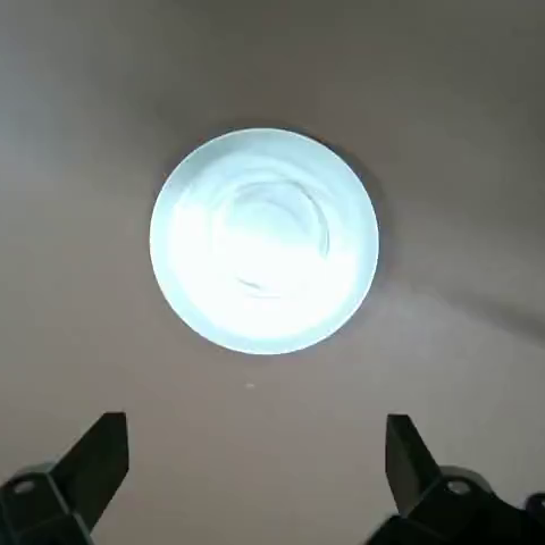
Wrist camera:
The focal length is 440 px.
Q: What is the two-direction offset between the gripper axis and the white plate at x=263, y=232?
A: 0.4 inches left, 2.4 inches up
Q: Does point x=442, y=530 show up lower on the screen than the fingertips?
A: yes
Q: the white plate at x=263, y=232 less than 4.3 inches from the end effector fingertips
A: no
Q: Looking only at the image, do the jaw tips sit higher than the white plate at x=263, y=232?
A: no
